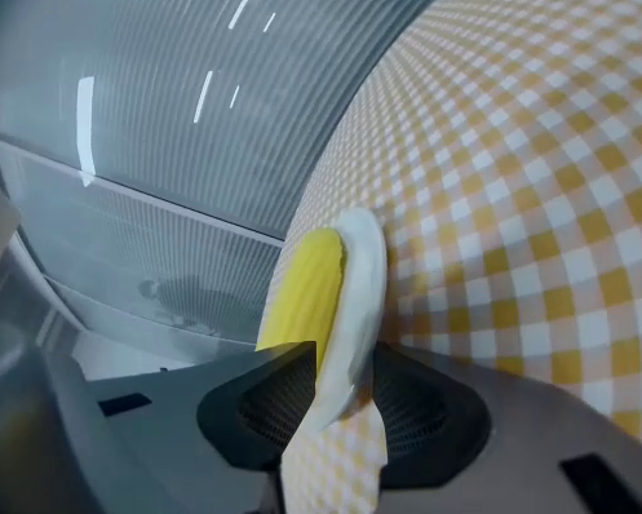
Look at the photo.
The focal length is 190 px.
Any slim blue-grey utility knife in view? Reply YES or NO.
NO
